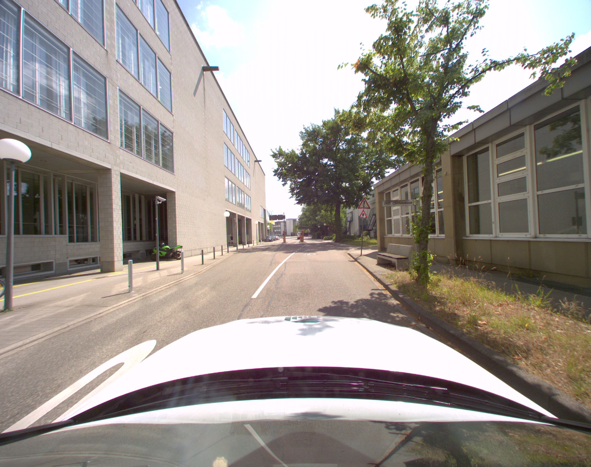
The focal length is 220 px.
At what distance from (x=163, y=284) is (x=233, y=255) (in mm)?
11089

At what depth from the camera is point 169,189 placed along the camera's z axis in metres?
15.0

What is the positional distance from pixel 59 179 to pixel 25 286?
19.5 ft

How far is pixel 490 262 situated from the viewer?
7.40 metres

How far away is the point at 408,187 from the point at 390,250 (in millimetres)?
9152

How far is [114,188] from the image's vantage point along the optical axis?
1036cm

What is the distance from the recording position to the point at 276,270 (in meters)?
9.19

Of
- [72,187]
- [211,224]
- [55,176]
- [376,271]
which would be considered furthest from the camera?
[211,224]

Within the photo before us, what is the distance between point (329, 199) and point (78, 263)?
23.5m

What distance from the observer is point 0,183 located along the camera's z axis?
10.4 metres

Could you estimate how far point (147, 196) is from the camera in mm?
16571

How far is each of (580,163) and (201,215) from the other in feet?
69.8

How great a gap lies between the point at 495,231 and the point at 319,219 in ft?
187

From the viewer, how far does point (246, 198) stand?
3929cm

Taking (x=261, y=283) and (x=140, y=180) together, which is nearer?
(x=261, y=283)

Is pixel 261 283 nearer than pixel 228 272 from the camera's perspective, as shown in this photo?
Yes

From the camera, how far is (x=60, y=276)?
377 inches

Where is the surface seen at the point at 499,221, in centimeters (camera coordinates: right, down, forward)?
(792, -43, 876)

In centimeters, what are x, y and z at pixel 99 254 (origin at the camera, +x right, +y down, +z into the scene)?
(-1117, 122, 1238)

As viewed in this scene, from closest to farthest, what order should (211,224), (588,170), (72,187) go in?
(588,170) < (72,187) < (211,224)

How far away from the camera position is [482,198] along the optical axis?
28.7 ft

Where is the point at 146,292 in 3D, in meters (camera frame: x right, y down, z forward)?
(-4.43, 1.74, 6.42)

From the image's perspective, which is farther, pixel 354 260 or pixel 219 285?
pixel 354 260
